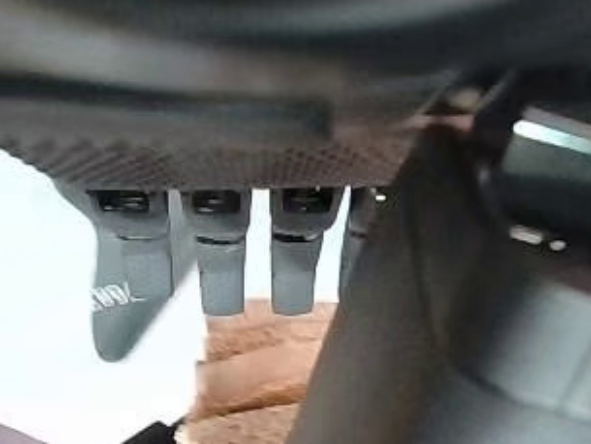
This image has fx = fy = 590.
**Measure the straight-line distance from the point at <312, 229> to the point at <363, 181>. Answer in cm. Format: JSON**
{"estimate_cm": 6.0}

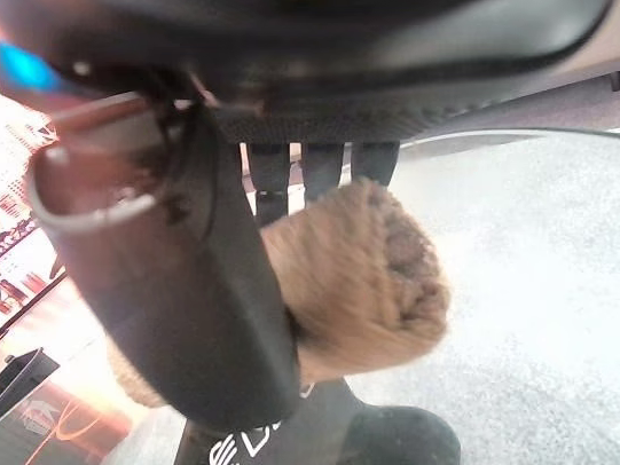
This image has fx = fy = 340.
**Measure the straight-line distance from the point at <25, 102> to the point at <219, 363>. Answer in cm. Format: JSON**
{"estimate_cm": 5.8}

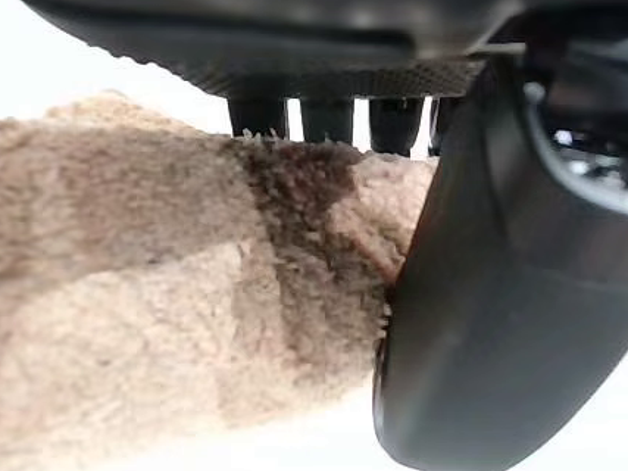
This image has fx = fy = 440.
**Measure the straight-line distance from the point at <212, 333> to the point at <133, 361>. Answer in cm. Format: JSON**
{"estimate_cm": 1.6}

